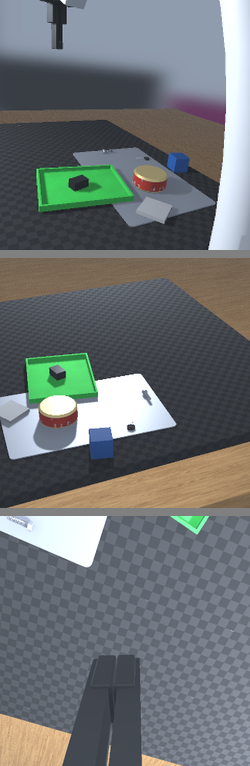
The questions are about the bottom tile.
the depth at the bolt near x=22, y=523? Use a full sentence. The camera is separated from the bolt near x=22, y=523 by 36.5 cm.
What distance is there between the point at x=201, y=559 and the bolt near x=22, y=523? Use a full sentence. The point at x=201, y=559 and the bolt near x=22, y=523 are 26.0 cm apart.
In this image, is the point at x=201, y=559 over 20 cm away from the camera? Yep.
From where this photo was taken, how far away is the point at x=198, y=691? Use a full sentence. Along the camera's viewing axis, the point at x=198, y=691 is 47.7 cm out.
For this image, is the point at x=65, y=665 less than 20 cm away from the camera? Nope.
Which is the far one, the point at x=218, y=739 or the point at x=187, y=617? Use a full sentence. Seen from the camera, of the point at x=218, y=739 and the point at x=187, y=617 the further one is the point at x=218, y=739.
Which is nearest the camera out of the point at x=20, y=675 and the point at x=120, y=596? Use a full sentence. Between the point at x=120, y=596 and the point at x=20, y=675, the nearer to the camera turns out to be the point at x=120, y=596.
